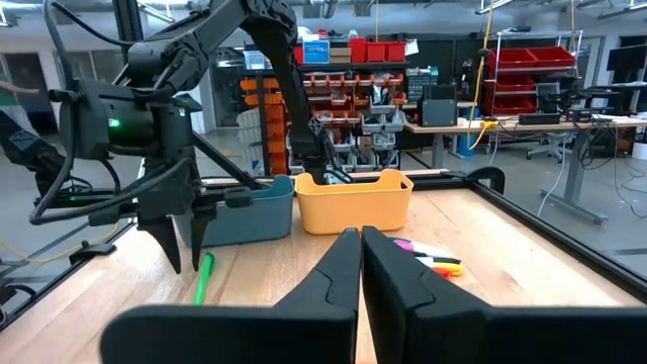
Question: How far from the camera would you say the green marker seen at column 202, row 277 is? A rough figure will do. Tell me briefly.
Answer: Measured from the camera, the green marker seen at column 202, row 277 is 44 cm away.

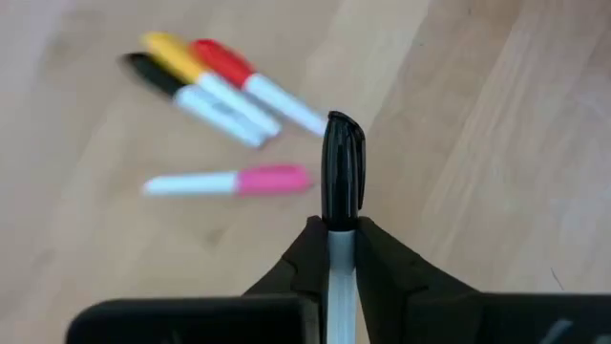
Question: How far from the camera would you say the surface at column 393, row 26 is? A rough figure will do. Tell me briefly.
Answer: Measured from the camera, the surface at column 393, row 26 is 17 cm away.

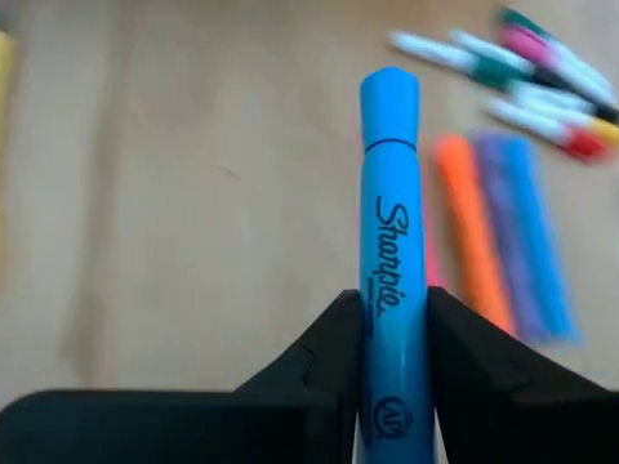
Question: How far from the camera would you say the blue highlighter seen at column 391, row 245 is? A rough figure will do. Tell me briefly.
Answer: Measured from the camera, the blue highlighter seen at column 391, row 245 is 10 cm away.

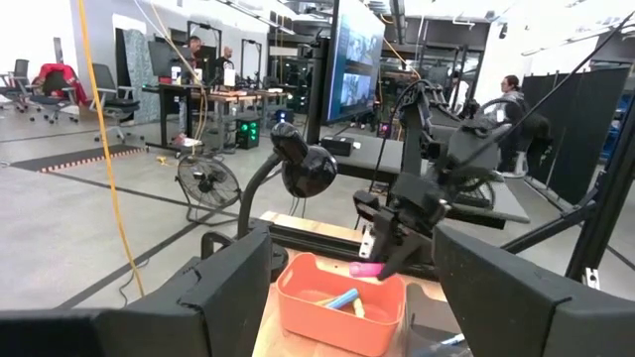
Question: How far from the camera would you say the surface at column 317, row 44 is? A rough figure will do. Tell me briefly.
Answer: Measured from the camera, the surface at column 317, row 44 is 112 cm away.

